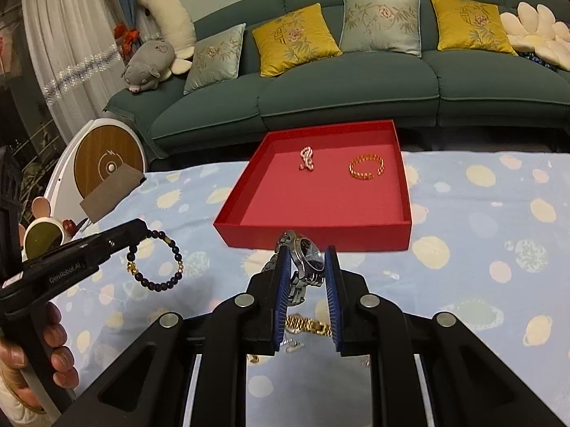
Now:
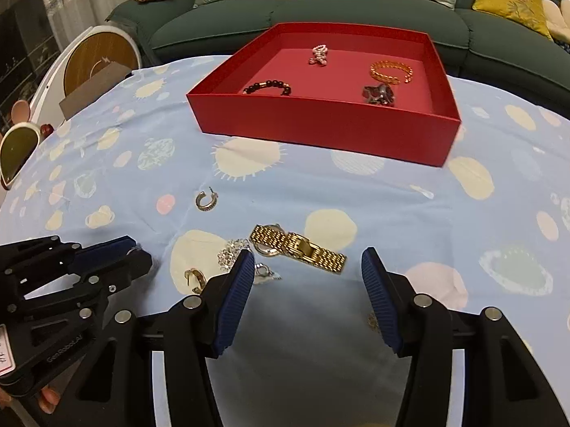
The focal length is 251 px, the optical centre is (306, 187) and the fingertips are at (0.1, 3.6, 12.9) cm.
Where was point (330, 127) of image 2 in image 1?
[322, 241]
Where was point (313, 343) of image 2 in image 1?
[330, 380]
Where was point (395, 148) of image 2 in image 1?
[370, 246]
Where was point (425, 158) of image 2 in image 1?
[394, 247]
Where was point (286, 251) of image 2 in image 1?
[305, 329]
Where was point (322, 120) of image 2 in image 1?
[316, 238]
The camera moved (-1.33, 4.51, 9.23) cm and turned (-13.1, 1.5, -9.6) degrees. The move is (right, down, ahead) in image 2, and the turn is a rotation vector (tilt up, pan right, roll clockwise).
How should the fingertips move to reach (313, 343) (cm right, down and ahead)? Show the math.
In image 1: (330, 380)
Lens distortion: too large to triangulate
Depth by eye ≈ 11.9 cm
Right of the camera ≈ 0.4 cm
Down from the camera ≈ 8.6 cm
Offset = (right, down, depth) - fingertips = (0.4, 8.6, 11.9) - (0.1, 3.6, 12.9) = (0.3, 5.0, -1.0) cm
Would closing now pinch that exact spot? no
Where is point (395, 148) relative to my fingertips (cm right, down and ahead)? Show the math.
In image 1: (370, 246)
Lens distortion: too large to triangulate
Depth by eye ≈ 18.9 cm
Right of the camera ≈ 7.0 cm
Down from the camera ≈ -3.1 cm
Offset = (right, down, depth) - fingertips = (7.0, -3.1, 18.9) - (0.1, 3.6, 12.9) = (6.9, -6.7, 6.0) cm
Would closing now pinch that exact spot? no
